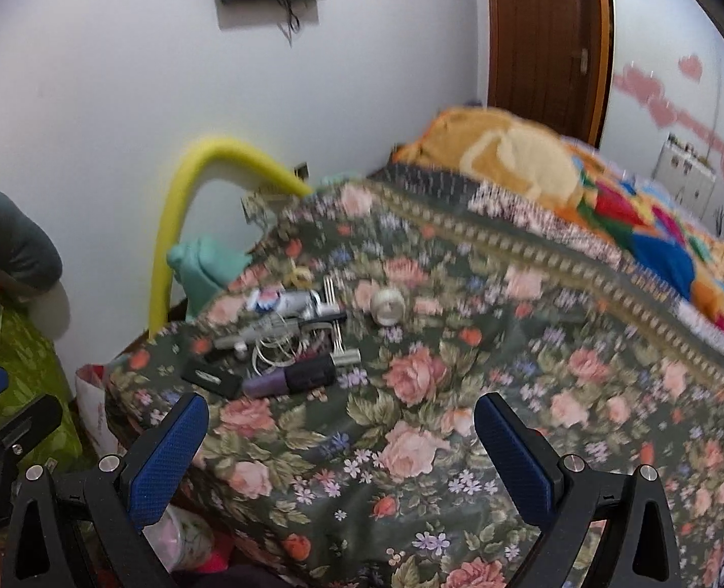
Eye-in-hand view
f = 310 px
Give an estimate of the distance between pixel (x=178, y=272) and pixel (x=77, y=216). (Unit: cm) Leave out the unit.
34.1
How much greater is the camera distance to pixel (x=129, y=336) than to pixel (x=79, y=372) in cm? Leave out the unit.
28.1
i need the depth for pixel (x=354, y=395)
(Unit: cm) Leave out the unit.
26.5
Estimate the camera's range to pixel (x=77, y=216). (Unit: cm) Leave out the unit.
53.4
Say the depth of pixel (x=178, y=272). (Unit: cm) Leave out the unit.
70.9
